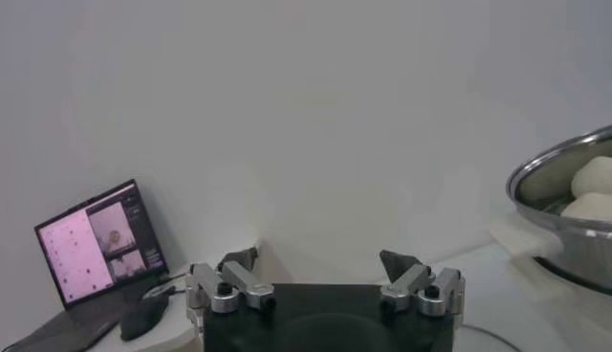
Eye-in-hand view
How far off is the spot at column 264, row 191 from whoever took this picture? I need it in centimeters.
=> 74.8 cm.
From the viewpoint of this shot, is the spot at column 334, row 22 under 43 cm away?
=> no
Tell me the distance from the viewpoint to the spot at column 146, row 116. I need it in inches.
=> I'd say 30.0 in.
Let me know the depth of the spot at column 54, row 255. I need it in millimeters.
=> Maybe 860 mm.
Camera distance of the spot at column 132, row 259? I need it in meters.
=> Roughly 0.802 m from the viewpoint.
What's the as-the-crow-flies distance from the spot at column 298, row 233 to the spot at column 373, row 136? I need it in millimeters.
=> roughly 286 mm
